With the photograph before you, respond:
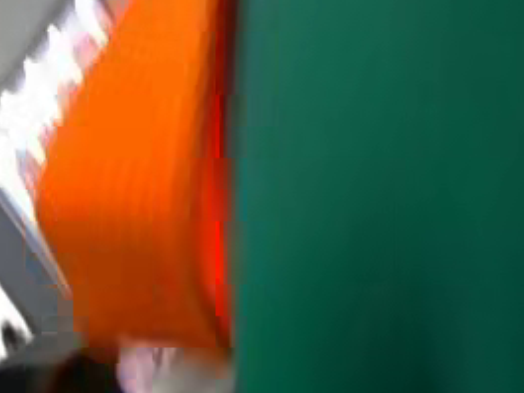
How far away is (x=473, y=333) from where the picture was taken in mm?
55

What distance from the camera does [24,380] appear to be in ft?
0.245

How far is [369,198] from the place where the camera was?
57mm

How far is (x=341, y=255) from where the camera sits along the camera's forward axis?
2.30 inches

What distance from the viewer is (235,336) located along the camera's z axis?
0.222ft

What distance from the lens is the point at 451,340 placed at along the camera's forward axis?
0.183 ft

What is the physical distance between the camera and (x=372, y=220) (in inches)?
2.25
